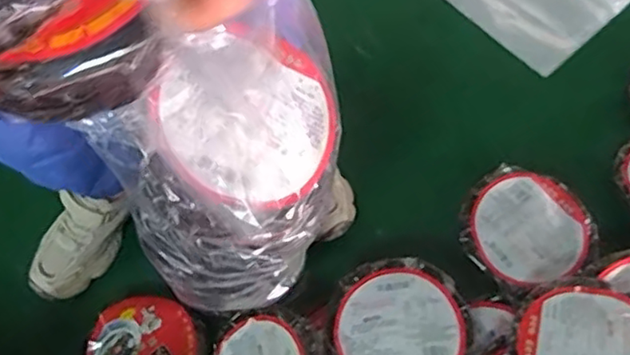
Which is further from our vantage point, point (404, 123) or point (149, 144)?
point (404, 123)

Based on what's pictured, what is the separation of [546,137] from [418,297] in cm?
35.8

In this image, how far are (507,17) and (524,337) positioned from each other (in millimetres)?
561

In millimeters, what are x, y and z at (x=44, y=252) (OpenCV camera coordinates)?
(-367, 98, 861)

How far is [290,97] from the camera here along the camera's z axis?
49.2 cm

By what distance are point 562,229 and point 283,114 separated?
517mm

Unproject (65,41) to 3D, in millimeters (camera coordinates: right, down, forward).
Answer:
(-119, -65, 289)

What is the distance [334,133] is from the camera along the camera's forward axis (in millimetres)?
509

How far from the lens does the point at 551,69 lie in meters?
0.999

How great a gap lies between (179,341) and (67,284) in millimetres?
179

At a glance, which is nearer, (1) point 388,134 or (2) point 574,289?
(2) point 574,289

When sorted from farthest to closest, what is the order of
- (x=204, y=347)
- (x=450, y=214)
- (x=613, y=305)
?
(x=450, y=214)
(x=204, y=347)
(x=613, y=305)

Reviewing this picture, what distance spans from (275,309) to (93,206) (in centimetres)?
27.8

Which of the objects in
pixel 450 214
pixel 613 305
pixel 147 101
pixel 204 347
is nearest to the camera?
pixel 147 101

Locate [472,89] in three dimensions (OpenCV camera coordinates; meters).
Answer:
(0.259, -0.147, 0.997)

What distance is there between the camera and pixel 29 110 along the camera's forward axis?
0.303 meters

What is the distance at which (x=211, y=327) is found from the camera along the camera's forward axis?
2.735ft

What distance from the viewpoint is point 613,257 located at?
79.4cm

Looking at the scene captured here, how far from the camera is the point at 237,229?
46.4 centimetres

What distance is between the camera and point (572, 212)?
0.849m

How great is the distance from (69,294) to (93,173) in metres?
0.216

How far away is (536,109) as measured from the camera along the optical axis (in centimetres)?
97.8

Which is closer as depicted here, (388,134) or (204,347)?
(204,347)
